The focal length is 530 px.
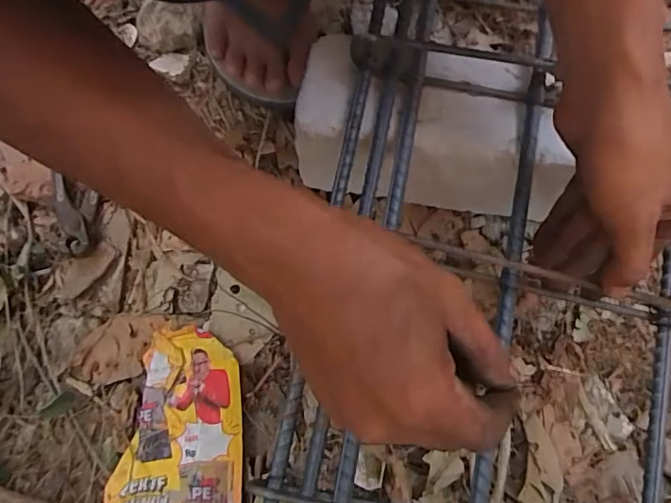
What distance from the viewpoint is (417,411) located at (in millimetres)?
209

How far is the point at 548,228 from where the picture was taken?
371 mm

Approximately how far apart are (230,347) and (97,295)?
13.3 cm

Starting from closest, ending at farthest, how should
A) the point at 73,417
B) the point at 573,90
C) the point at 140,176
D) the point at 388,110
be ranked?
the point at 140,176
the point at 573,90
the point at 388,110
the point at 73,417

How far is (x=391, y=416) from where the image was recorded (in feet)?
0.706

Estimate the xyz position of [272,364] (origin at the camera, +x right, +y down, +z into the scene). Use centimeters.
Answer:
(-5.7, 10.2, 47.8)

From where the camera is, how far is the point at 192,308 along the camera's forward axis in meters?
0.493

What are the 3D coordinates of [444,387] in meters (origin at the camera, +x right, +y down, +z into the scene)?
(0.044, 0.055, 0.212)

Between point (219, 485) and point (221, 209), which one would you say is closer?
point (221, 209)

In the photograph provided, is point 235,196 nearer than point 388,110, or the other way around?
point 235,196

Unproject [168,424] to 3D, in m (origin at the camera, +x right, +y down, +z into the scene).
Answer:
(-0.141, 0.146, 0.450)

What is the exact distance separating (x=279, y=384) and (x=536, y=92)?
322 mm

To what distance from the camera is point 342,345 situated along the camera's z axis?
22.5 cm

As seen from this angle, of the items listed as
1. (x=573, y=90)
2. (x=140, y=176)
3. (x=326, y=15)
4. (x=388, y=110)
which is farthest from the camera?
(x=326, y=15)

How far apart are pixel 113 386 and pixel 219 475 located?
12.3 cm

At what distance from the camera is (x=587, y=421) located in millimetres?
439

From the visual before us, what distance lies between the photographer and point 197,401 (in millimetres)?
451

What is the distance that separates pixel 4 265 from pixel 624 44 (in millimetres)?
504

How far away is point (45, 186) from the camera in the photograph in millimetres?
503

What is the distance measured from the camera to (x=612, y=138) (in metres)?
0.279

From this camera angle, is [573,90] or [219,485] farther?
[219,485]

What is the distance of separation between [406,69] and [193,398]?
31.9 centimetres

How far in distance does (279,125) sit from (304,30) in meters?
0.096
